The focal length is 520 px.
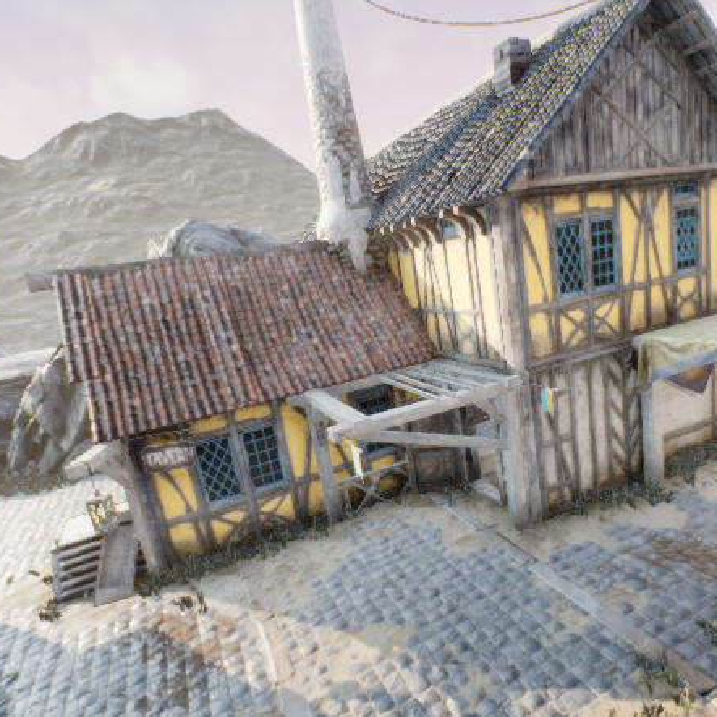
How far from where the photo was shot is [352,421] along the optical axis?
7.66 metres

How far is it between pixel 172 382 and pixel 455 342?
5.42m

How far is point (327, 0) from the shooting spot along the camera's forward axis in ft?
38.8

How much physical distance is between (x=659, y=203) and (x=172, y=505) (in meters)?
10.8

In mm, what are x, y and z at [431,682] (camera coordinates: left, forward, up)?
(-923, 6201, -4055)

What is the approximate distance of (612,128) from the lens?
849cm

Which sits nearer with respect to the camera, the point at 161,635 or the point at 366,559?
the point at 161,635

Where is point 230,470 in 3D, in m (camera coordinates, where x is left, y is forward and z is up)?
(2.42, 10.29, -2.18)

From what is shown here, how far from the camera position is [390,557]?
913 centimetres

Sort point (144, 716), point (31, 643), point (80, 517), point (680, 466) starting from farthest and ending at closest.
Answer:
point (80, 517), point (680, 466), point (31, 643), point (144, 716)

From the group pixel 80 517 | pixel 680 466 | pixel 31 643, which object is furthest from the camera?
pixel 80 517

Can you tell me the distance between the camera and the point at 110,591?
9718 millimetres

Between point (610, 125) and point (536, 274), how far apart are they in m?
2.77

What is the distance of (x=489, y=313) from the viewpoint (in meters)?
9.06

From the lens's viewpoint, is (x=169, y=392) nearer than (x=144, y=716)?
No

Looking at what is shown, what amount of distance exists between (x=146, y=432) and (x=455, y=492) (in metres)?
6.02

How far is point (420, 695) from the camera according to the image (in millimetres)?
6052

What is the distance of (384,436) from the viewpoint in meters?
7.97

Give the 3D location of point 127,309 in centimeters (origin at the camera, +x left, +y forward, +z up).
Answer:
(436, 1063, 90)

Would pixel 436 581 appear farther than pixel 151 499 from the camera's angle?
No

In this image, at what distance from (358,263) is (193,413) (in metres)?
5.09

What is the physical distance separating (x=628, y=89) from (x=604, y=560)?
7.85m

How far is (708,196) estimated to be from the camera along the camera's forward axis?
9.78 metres
